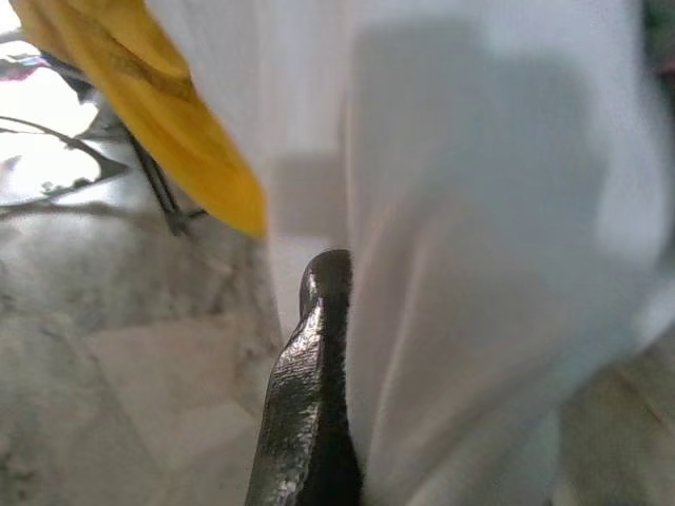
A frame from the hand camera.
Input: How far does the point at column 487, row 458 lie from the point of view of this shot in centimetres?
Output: 6
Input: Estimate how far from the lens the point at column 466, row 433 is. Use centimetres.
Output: 6
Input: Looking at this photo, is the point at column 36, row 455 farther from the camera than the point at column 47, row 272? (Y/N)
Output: N
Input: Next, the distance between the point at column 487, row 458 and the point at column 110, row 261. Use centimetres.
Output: 114
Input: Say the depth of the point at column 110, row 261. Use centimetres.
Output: 104
